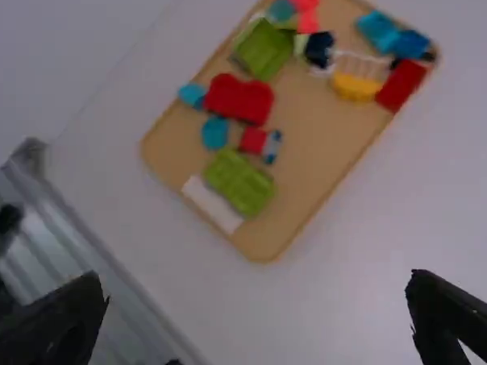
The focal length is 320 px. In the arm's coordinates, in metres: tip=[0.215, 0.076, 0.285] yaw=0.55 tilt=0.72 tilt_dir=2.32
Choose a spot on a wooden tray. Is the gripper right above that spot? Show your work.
Wooden tray: pixel (314, 156)
Where the gripper would land: (299, 260)
Offset right in the picture ≈ 0.027 m
Offset up in the picture ≈ 0.135 m
Picture right, in the arm's axes = (cos(yaw), sin(yaw)) = (cos(0.55), sin(0.55)) = (0.853, 0.523)
Picture up, in the arm's axes = (-sin(yaw), cos(yaw)) = (-0.523, 0.853)
Move = offset right × picture right + offset up × picture up = 0.027 × (0.853, 0.523) + 0.135 × (-0.523, 0.853) = (-0.048, 0.129) m
Goal = tip + move = (0.215, 0.076) + (-0.048, 0.129) = (0.167, 0.205) m
Distance to move = √((-0.048)² + 0.129²) = 0.138 m
Lined up (within 0.02 m)? 0.138 ≥ 0.02, so no
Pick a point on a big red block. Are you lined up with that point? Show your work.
Big red block: pixel (239, 100)
Where the gripper would land: (299, 260)
Offset right in the picture ≈ -0.072 m
Offset up in the picture ≈ 0.214 m
Picture right, in the arm's axes = (cos(yaw), sin(yaw)) = (cos(0.55), sin(0.55)) = (0.853, 0.523)
Picture up, in the arm's axes = (-sin(yaw), cos(yaw)) = (-0.523, 0.853)
Move = offset right × picture right + offset up × picture up = -0.072 × (0.853, 0.523) + 0.214 × (-0.523, 0.853) = (-0.173, 0.145) m
Goal = tip + move = (0.215, 0.076) + (-0.173, 0.145) = (0.042, 0.221) m
Distance to move = √((-0.173)² + 0.145²) = 0.226 m
Lined up (within 0.02 m)? 0.226 ≥ 0.02, so no
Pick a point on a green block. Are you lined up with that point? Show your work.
Green block: pixel (239, 180)
Where the gripper would land: (299, 260)
Offset right in the picture ≈ -0.073 m
Offset up in the picture ≈ 0.102 m
Picture right, in the arm's axes = (cos(yaw), sin(yaw)) = (cos(0.55), sin(0.55)) = (0.853, 0.523)
Picture up, in the arm's axes = (-sin(yaw), cos(yaw)) = (-0.523, 0.853)
Move = offset right × picture right + offset up × picture up = -0.073 × (0.853, 0.523) + 0.102 × (-0.523, 0.853) = (-0.116, 0.049) m
Goal = tip + move = (0.215, 0.076) + (-0.116, 0.049) = (0.099, 0.125) m
Distance to move = √((-0.116)² + 0.049²) = 0.126 m
Lined up (within 0.02 m)? 0.126 ≥ 0.02, so no
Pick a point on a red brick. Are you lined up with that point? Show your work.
Red brick: pixel (401, 84)
Where the gripper would land: (299, 260)
Offset right in the picture ≈ 0.140 m
Offset up in the picture ≈ 0.218 m
Picture right, in the arm's axes = (cos(yaw), sin(yaw)) = (cos(0.55), sin(0.55)) = (0.853, 0.523)
Picture up, in the arm's axes = (-sin(yaw), cos(yaw)) = (-0.523, 0.853)
Move = offset right × picture right + offset up × picture up = 0.140 × (0.853, 0.523) + 0.218 × (-0.523, 0.853) = (0.005, 0.259) m
Goal = tip + move = (0.215, 0.076) + (0.005, 0.259) = (0.220, 0.335) m
Distance to move = √(0.005² + 0.259²) = 0.259 m
Lined up (within 0.02 m)? 0.259 ≥ 0.02, so no
